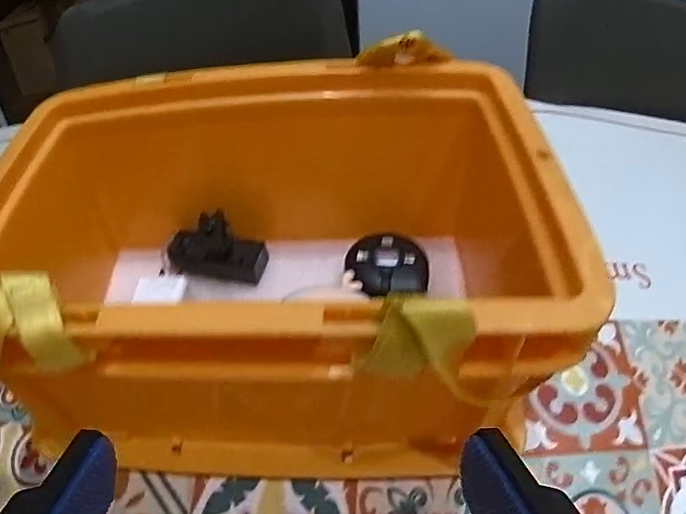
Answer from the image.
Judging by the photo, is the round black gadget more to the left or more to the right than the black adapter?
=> right
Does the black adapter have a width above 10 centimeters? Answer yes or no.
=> No
